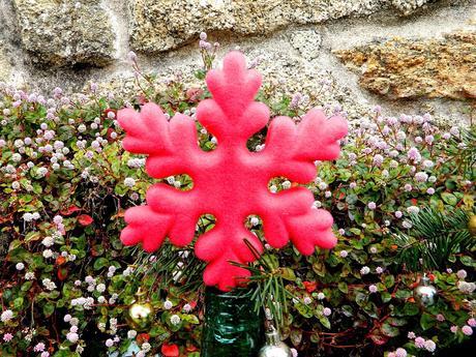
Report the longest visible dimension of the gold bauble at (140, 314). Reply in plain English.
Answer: It's about 38 mm long.
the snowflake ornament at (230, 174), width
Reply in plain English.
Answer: Maybe 144 mm.
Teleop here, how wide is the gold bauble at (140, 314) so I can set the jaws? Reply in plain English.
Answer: roughly 25 mm
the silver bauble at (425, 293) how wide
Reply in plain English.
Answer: About 18 mm, judging by the image.
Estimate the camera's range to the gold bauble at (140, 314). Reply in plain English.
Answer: Looks like 700 mm.
